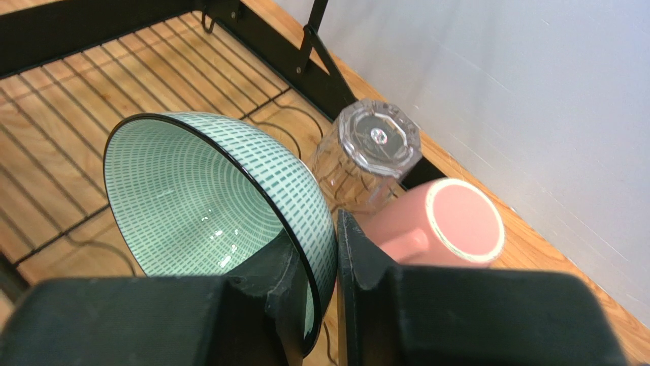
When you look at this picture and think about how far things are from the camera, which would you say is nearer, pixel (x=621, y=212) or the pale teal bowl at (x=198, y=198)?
pale teal bowl at (x=198, y=198)

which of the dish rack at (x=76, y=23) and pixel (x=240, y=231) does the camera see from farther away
dish rack at (x=76, y=23)

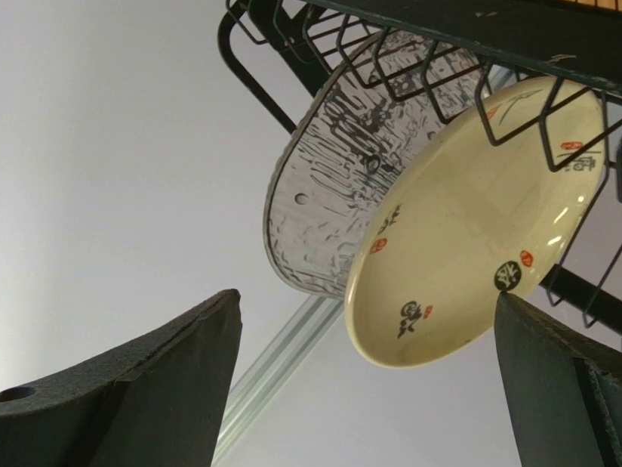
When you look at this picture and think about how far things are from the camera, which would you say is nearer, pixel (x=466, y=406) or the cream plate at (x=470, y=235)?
cream plate at (x=470, y=235)

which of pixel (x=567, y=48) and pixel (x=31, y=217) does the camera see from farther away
pixel (x=31, y=217)

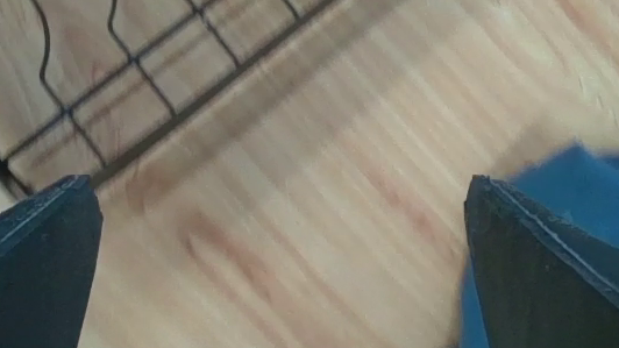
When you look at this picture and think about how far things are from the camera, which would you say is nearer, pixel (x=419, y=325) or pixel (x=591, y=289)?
pixel (x=591, y=289)

